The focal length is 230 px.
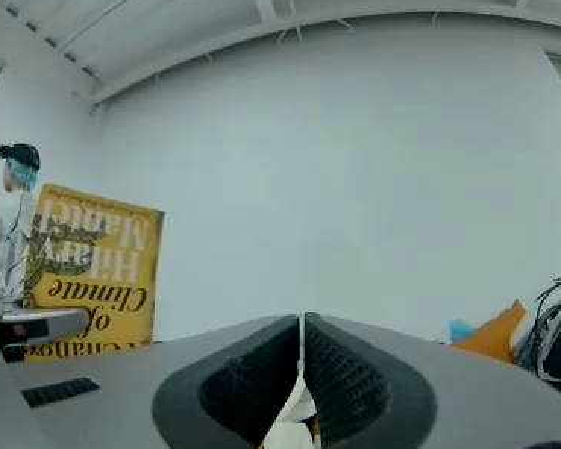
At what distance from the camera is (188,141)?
4.990 ft

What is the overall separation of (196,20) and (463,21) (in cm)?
206.0

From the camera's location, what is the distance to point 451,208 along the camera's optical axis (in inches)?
39.26

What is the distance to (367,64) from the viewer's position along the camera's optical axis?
3.960 feet

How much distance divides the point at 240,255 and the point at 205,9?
1.745m

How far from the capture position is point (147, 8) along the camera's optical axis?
1131 mm

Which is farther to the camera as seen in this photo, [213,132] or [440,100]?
[213,132]

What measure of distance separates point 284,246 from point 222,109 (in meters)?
1.041

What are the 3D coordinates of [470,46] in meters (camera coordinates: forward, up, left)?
(1.004, 1.229, -1.323)

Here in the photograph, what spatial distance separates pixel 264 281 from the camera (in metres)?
1.247

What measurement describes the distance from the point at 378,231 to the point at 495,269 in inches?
26.28

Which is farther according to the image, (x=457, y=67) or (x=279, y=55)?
(x=279, y=55)

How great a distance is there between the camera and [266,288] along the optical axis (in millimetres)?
1240

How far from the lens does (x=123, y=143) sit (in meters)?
1.746

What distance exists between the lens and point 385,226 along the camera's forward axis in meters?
1.090

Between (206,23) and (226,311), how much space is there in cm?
202.7

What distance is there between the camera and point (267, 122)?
1356 millimetres

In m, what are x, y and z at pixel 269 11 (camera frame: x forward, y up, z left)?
(1.146, 1.393, 0.104)

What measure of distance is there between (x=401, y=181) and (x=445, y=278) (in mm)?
548

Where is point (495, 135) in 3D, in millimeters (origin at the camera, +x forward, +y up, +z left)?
(941, 490, -1239)
